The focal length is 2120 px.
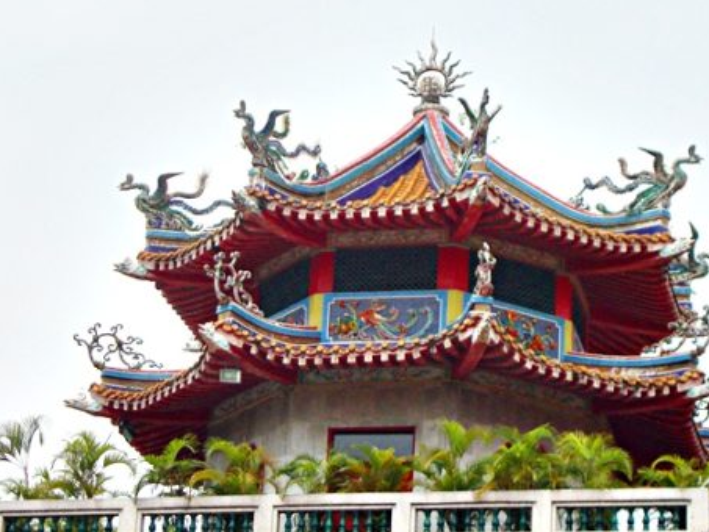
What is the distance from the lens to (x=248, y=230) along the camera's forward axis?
3327 centimetres

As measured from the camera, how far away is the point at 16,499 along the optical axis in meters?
30.2

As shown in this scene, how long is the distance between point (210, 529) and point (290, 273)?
6111 millimetres

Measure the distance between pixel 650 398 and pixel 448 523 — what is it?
15.2 feet

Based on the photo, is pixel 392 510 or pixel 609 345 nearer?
pixel 392 510

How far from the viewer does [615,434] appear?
109ft

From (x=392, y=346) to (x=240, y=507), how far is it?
3.50m

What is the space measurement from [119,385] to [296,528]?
5.94 metres

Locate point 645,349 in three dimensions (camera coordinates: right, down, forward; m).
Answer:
(5.01, 1.44, 36.59)

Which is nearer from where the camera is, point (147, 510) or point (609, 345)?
point (147, 510)

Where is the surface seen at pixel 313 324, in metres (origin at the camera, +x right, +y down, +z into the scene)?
(-0.63, 0.91, 32.70)

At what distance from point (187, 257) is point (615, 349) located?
7818 millimetres

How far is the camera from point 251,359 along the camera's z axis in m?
31.4

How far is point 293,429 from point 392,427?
1546 millimetres

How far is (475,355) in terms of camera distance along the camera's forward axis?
30445 millimetres

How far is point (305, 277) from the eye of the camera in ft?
110

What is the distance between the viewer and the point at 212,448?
100 feet

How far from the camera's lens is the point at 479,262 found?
102 ft

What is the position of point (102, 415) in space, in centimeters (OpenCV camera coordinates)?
(-405, 240, 3399)

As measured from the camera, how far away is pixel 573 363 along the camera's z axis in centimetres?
3211
